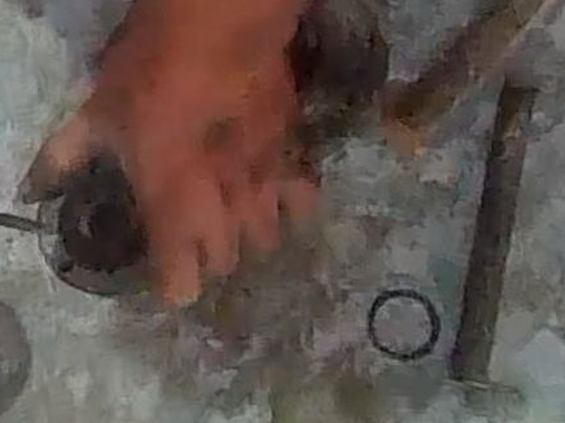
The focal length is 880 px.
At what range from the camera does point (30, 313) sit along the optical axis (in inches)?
17.21

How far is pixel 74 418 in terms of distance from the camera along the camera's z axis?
0.43 m

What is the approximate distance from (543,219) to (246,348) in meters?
0.16

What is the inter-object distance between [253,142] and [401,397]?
14.5cm

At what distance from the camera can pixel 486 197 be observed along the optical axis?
44.6cm

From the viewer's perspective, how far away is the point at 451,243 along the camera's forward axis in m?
0.44

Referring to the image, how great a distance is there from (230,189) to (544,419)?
0.19 meters

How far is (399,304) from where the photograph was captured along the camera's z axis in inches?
17.29

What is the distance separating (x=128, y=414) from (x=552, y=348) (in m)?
0.21

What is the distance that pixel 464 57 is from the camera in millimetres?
458

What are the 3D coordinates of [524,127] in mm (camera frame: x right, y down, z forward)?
(123, -43, 450)

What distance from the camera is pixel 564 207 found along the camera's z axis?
445 mm

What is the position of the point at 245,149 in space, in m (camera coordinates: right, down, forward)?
(-0.017, -0.028, 0.389)

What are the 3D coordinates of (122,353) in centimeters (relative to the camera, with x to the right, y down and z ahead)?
(-7.9, 7.0, 43.3)

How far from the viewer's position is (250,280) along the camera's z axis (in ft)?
1.44

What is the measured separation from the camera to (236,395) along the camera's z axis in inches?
16.95

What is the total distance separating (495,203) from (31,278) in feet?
0.78
